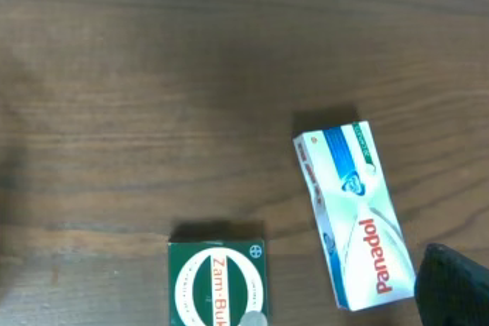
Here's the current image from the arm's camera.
**Question:** Is the target, the green Zam-Buk box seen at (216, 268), left or right of where the fingers are? Reply in plain English.
**Answer:** With the gripper as reference, the green Zam-Buk box sits to the right.

**Question:** What's the approach-axis offset to the green Zam-Buk box from the fingertips? Reply in plain English.
**Answer:** The remaining forward travel before the fingers are even with the green Zam-Buk box is 5.9 inches.

